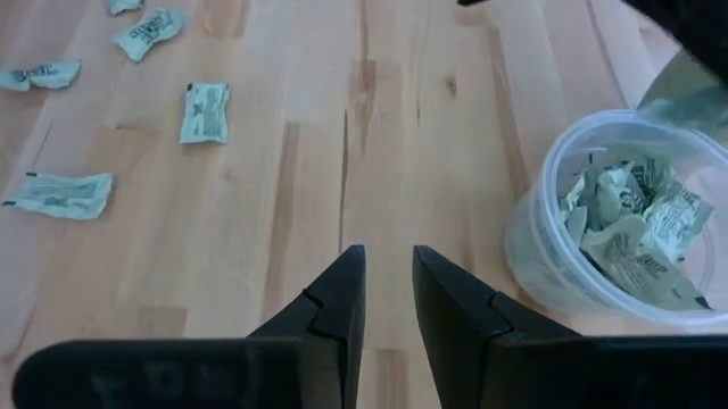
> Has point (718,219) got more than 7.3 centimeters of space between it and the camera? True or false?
True.
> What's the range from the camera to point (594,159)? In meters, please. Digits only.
0.183
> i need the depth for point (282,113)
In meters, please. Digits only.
0.277
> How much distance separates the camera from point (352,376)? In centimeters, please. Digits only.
7.0
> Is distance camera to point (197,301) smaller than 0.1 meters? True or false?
False.
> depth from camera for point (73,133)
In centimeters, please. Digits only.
26.0
